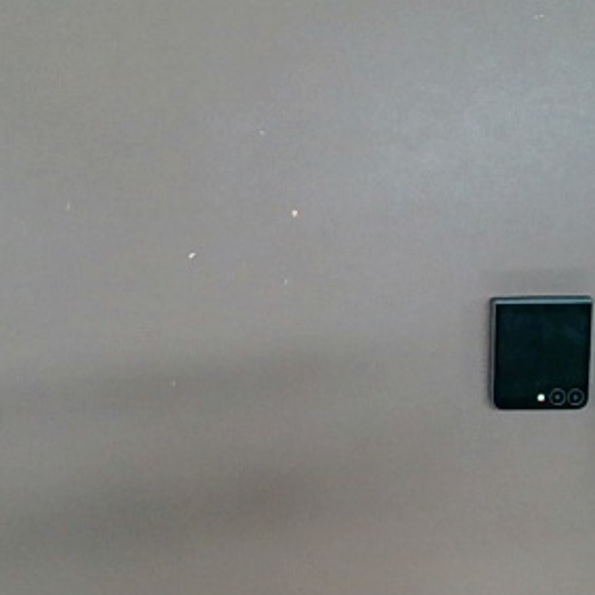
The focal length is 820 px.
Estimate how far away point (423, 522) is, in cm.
63.7
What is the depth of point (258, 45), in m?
0.574
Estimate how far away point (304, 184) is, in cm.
59.1
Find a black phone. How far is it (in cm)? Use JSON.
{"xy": [541, 332], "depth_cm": 59.7}
